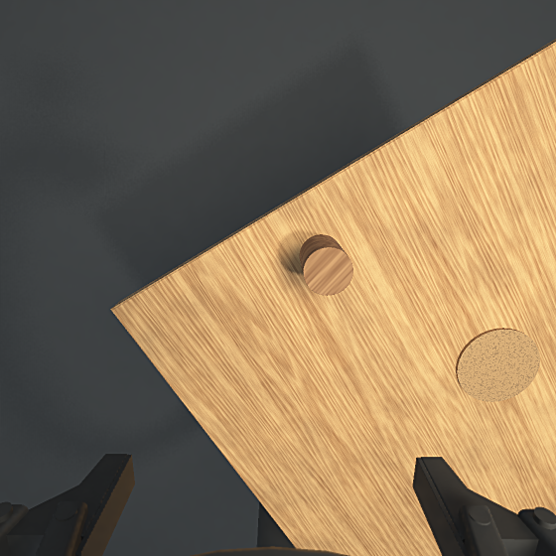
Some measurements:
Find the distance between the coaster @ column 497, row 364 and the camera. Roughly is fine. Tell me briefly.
The depth is 42 centimeters.
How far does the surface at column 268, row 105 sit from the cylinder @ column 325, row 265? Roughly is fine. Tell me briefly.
About 92 centimeters, straight-line.
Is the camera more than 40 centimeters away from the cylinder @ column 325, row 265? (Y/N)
N
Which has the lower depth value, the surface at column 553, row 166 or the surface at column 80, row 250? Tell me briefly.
The surface at column 553, row 166, by the look of it.
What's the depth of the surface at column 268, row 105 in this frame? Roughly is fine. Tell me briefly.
The surface at column 268, row 105 sits about 110 centimeters away.
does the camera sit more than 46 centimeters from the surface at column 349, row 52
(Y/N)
Y
